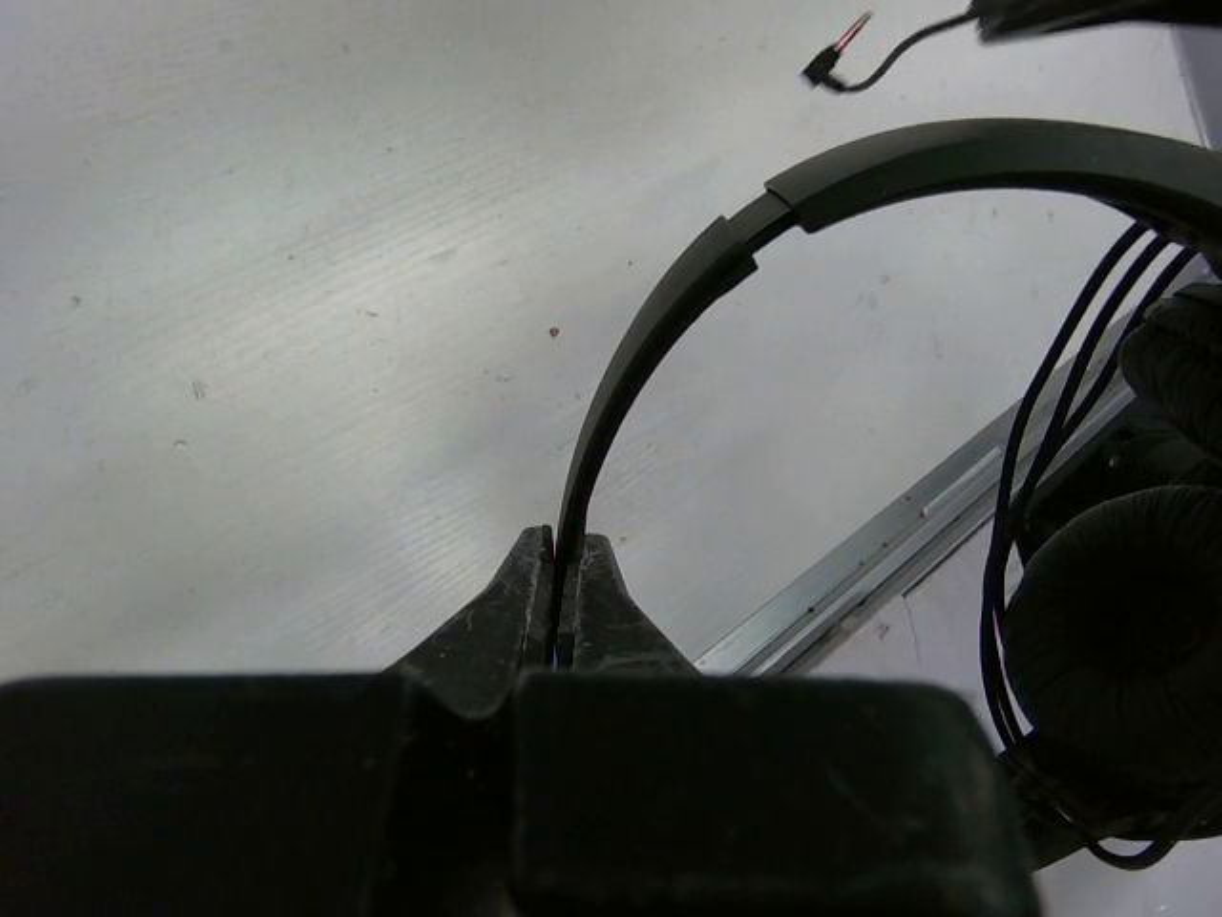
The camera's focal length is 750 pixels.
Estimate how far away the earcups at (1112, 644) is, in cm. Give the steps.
Actual span ≈ 5.7 cm
Opposite edges: (1112, 499), (1112, 774)
Span in pixels = 774 − 499 = 275 px
Depth = focal length × actual span ÷ span in pixels = 750 × 5.7 ÷ 275 = 15.5 cm
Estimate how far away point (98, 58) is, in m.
0.245
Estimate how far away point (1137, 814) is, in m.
0.154
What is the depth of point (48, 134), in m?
0.240
